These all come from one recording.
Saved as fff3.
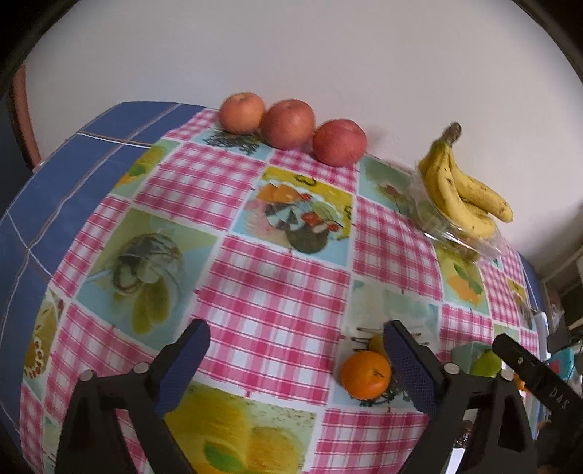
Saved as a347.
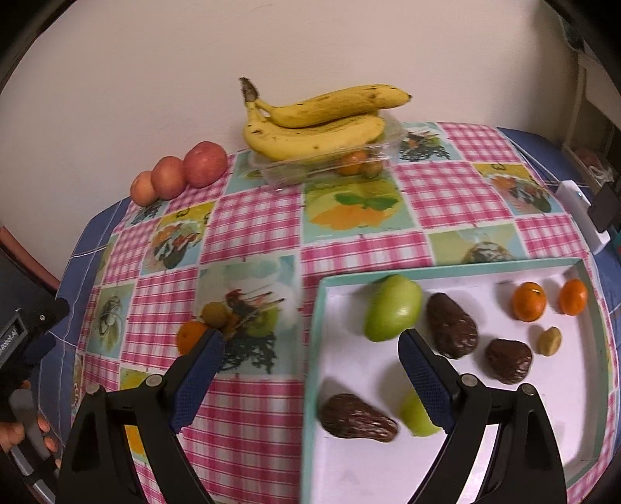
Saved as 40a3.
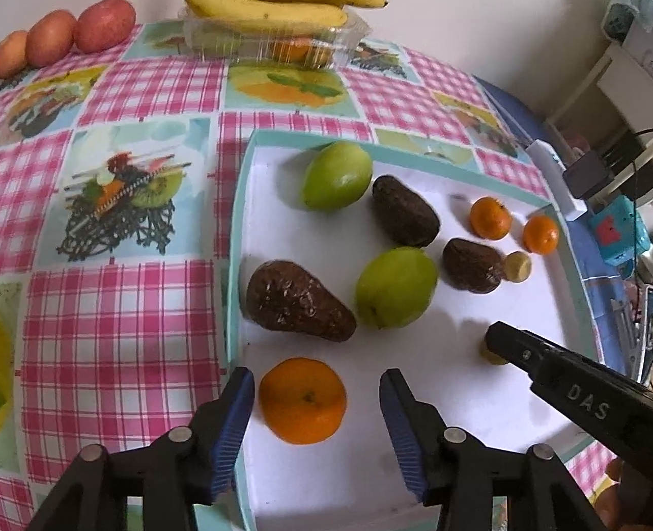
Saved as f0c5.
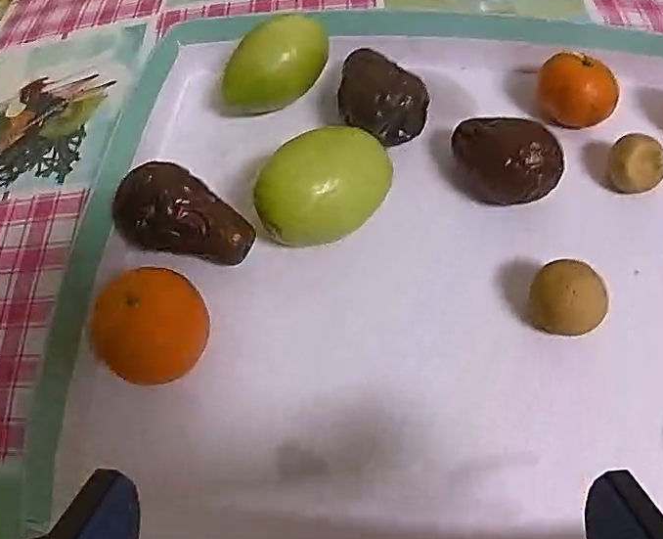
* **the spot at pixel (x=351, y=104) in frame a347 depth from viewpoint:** 23.2 cm
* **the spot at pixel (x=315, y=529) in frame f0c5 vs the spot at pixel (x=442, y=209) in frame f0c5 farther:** the spot at pixel (x=442, y=209) in frame f0c5
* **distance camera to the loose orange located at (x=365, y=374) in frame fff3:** 13.8 cm
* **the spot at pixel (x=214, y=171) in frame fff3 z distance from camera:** 23.8 cm
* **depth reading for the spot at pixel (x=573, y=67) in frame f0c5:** 23.1 cm
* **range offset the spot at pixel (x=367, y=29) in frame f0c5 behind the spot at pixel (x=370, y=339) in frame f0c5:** 6.4 cm
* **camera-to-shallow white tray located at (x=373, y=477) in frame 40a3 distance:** 13.5 cm
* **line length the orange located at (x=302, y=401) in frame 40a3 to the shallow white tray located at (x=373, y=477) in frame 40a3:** 6.9 cm
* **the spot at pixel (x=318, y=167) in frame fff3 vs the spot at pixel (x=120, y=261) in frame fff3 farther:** the spot at pixel (x=318, y=167) in frame fff3
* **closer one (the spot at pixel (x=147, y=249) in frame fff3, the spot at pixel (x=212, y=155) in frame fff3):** the spot at pixel (x=147, y=249) in frame fff3
